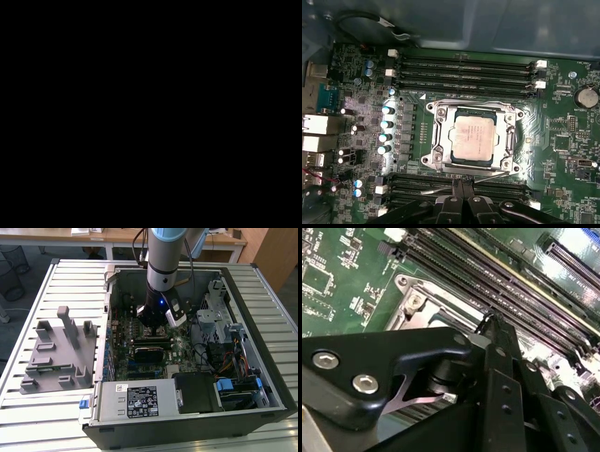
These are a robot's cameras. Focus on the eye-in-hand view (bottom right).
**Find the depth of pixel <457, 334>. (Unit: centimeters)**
12.0 cm.

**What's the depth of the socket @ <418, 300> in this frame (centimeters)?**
17.7 cm.

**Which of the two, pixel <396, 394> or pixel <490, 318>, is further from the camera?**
Pixel <490, 318>.

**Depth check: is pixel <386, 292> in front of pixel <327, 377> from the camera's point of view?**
No.

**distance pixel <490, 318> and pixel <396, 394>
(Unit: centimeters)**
7.9 cm.

